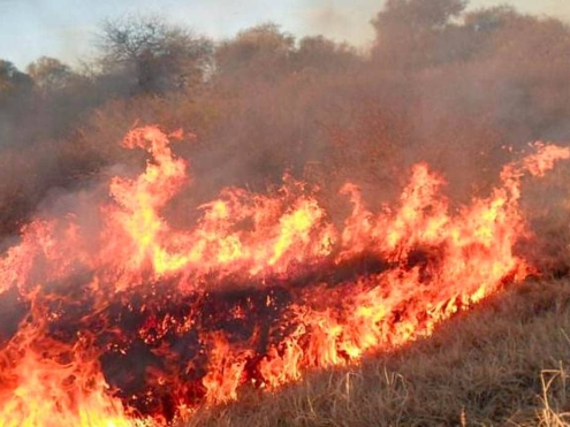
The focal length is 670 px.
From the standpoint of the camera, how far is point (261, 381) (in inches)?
186

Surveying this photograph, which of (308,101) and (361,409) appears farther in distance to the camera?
(308,101)

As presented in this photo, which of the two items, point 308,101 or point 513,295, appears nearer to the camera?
point 513,295

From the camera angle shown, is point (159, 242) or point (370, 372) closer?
point (370, 372)

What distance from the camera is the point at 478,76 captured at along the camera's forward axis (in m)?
18.6

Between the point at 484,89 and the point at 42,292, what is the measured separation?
14.1 metres

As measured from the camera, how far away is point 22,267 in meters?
8.35

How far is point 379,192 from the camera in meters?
9.88

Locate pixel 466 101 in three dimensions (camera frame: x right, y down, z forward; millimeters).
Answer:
(4173, -2563, 15469)

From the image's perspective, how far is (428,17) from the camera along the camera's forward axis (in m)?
31.7

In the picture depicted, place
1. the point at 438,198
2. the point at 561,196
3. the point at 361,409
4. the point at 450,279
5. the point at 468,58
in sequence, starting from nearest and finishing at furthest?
the point at 361,409
the point at 450,279
the point at 438,198
the point at 561,196
the point at 468,58

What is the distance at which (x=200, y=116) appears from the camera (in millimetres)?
15699

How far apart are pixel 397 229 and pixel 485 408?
9.99 feet

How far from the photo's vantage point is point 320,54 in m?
27.1

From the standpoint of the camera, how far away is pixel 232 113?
16.0 m

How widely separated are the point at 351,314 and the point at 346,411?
1678 mm

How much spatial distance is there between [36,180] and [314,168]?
5.49m

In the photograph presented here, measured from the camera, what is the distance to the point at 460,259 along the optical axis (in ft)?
19.9

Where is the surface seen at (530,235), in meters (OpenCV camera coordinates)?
(2.49, 0.22, 6.86)

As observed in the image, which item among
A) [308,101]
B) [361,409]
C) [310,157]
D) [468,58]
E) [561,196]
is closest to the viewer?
[361,409]

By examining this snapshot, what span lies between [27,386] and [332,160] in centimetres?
734

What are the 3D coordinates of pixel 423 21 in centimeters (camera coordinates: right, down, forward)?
(644, -897, 3141)

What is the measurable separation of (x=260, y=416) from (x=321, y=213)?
171 inches
